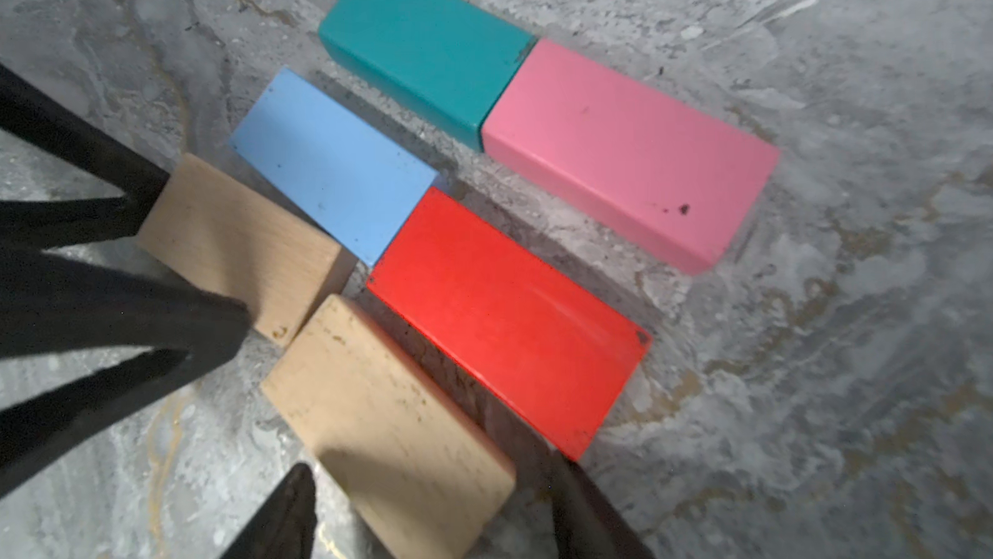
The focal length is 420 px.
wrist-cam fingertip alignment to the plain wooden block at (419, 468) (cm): left: 0.4, up: 1.0
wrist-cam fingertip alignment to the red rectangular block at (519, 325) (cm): right: 1.7, up: 3.3
